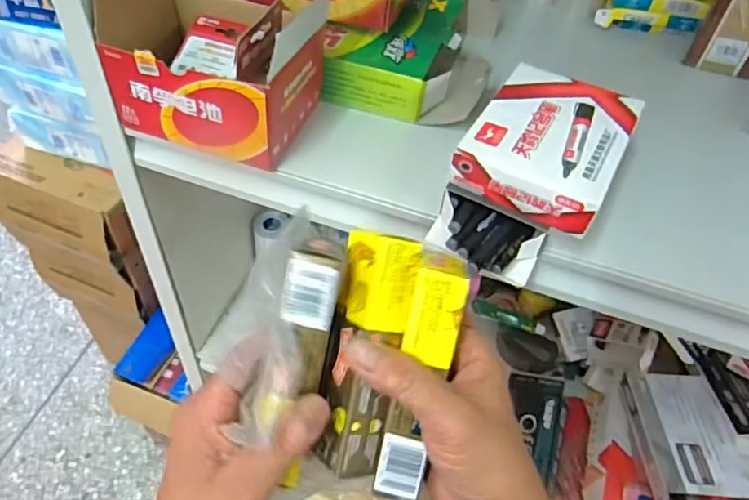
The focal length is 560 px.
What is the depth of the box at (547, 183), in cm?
44.3
